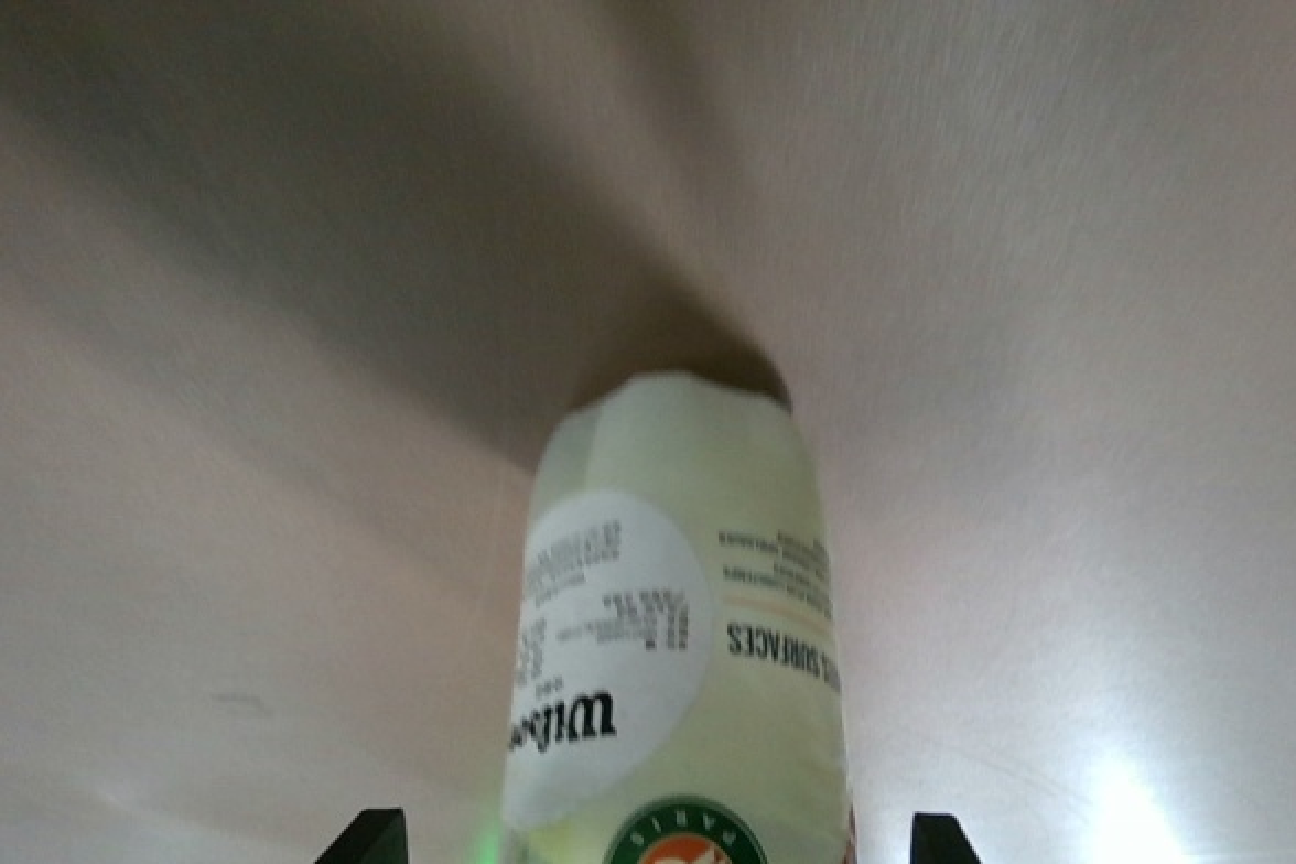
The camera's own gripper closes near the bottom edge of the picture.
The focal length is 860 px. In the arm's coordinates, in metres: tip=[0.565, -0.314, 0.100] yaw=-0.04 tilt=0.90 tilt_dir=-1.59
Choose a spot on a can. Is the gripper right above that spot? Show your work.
Can: at (673, 816)
Going straight down, the gripper lands at: (658, 430)
Gap right in the picture ~ 0.004 m
Gap up in the picture ~ 0.023 m, ignoring height (the point only appears below the landing spot because of the viewpoint)
Picture right, in the arm's axes = (cos(yaw), sin(yaw)) = (cos(-0.04), sin(-0.04)) = (0.999, -0.040)
Picture up, in the arm's axes = (-sin(yaw), cos(yaw)) = (0.040, 0.999)
Move = gap right * picture right + gap up * picture up = 0.004 * (0.999, -0.040) + 0.023 * (0.040, 0.999) = (0.005, 0.023) m
New position = tip + move = (0.565, -0.314) + (0.005, 0.023) = (0.570, -0.291) m
Distance to move = sqrt(0.005**2 + 0.023**2) = 0.024 m
Lined up (within 0.02 m)? 0.024 >= 0.02, so no
